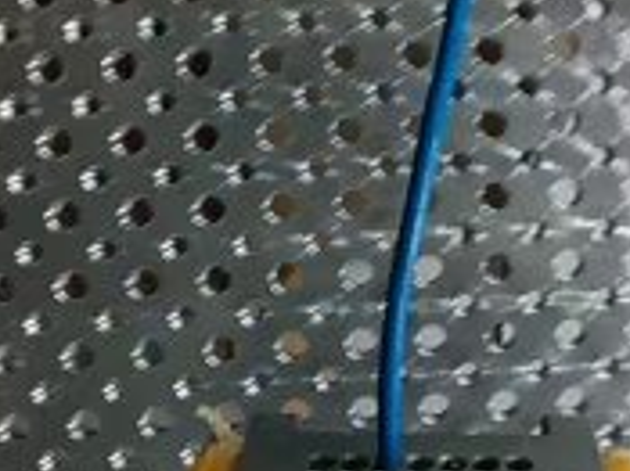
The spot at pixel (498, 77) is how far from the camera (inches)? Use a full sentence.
Measured from the camera, the spot at pixel (498, 77) is 11.7 inches away.
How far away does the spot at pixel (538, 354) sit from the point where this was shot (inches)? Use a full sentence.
The range from the camera to the spot at pixel (538, 354) is 11.9 inches.
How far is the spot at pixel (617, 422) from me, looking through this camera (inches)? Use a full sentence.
The depth of the spot at pixel (617, 422) is 11.9 inches.
